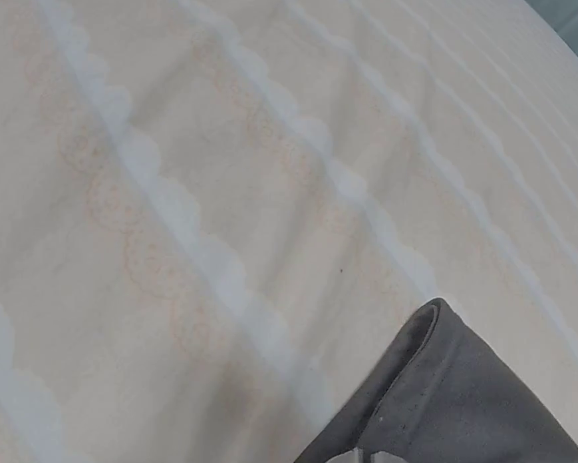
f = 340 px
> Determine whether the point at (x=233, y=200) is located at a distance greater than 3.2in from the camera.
Yep.
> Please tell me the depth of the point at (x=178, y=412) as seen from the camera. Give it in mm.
About 99mm.
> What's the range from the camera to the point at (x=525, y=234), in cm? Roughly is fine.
About 20cm.
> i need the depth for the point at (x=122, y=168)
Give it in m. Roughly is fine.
About 0.13m.
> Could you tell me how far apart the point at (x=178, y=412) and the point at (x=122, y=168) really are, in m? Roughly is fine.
About 0.09m.
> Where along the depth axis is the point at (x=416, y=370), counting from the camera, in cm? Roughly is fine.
About 12cm.
